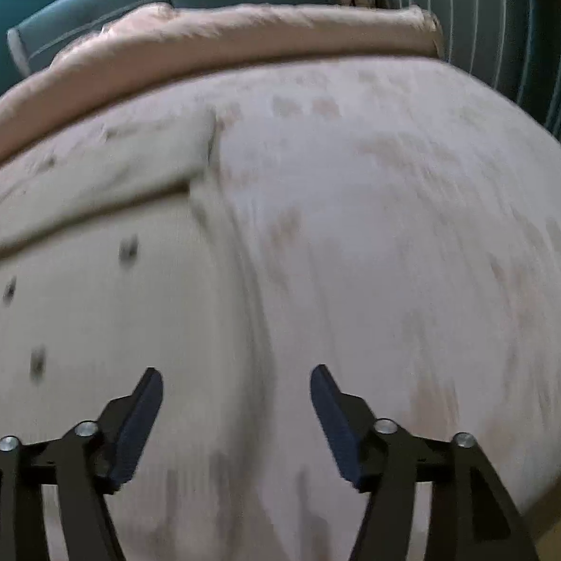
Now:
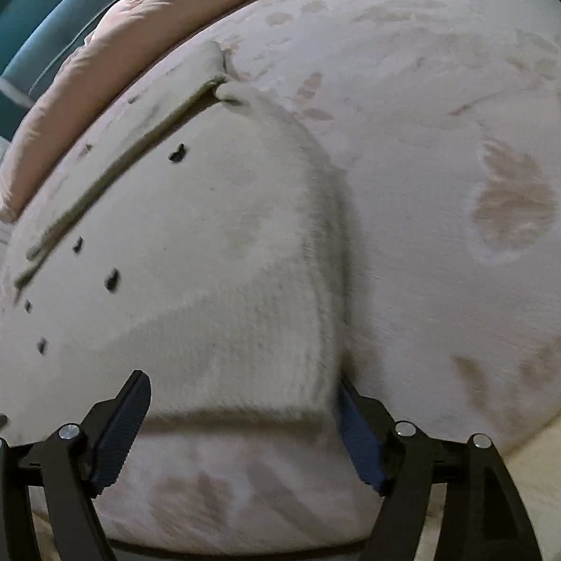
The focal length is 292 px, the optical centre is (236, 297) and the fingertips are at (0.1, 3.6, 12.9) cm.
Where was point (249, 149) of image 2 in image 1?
[198, 295]
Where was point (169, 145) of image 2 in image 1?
[122, 228]
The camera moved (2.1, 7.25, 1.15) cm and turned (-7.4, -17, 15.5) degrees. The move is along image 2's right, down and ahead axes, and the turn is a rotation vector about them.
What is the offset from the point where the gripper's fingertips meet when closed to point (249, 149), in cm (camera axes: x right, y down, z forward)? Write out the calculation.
In image 1: (198, 295)
Lens distortion: too large to triangulate
Depth by eye ≈ 17.2 cm
Right of the camera ≈ 0.8 cm
Down from the camera ≈ -9.5 cm
From the fingertips = (right, down, depth) - fingertips = (0.8, -9.5, 17.2) - (0.1, 3.6, 12.9) = (0.7, -13.1, 4.3) cm
If I closed now, would that point be between the fingertips? no
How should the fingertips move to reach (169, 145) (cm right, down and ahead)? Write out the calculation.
In image 1: (122, 228)
Lens distortion: too large to triangulate
Depth by eye ≈ 24.8 cm
Right of the camera ≈ -6.4 cm
Down from the camera ≈ -14.5 cm
From the fingertips = (right, down, depth) - fingertips = (-6.4, -14.5, 24.8) - (0.1, 3.6, 12.9) = (-6.5, -18.1, 11.9) cm
If I closed now, would that point be between the fingertips? no
